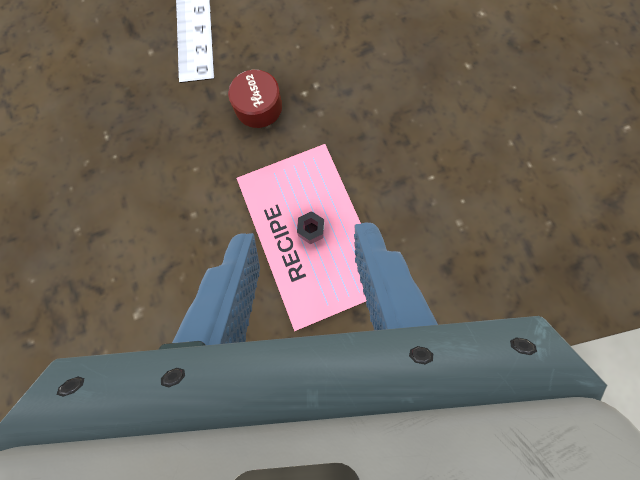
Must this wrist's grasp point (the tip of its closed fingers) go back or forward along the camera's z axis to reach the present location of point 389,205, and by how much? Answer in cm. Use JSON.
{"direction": "forward", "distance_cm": 10.2}

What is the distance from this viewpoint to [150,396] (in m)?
0.065

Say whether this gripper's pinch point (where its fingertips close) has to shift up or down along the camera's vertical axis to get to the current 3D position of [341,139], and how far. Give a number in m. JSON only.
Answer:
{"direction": "up", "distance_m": 0.085}

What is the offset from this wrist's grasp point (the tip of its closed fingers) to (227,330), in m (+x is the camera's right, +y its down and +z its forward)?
(-0.021, 0.024, -0.061)

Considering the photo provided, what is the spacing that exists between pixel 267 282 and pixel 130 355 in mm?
180

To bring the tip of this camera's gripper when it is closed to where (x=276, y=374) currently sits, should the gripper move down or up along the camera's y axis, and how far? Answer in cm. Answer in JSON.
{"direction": "down", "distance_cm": 2.3}

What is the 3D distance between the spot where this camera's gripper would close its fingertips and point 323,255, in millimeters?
93

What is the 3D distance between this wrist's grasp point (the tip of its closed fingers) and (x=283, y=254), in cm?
9.6

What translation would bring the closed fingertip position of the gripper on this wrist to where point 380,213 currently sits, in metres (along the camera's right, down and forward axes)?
(0.054, -0.024, 0.101)

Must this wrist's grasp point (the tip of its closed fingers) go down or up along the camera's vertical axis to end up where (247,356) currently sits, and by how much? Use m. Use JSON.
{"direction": "down", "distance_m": 0.022}

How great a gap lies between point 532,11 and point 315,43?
0.193 m

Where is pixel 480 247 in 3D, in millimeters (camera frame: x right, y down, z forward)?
(121, 6, 257)

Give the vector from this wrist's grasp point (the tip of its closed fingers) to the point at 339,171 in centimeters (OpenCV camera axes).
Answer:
(2.2, -5.8, 10.9)

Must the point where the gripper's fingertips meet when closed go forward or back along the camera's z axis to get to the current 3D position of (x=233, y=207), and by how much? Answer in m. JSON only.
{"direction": "forward", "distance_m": 0.104}

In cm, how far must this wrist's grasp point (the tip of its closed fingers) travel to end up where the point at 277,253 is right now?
9.7

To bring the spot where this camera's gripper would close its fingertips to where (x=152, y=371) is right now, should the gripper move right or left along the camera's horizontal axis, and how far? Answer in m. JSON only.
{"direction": "left", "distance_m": 0.028}

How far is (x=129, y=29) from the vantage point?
0.305 metres

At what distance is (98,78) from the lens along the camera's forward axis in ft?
0.968

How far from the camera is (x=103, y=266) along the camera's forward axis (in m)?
0.260

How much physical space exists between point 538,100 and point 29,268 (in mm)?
426
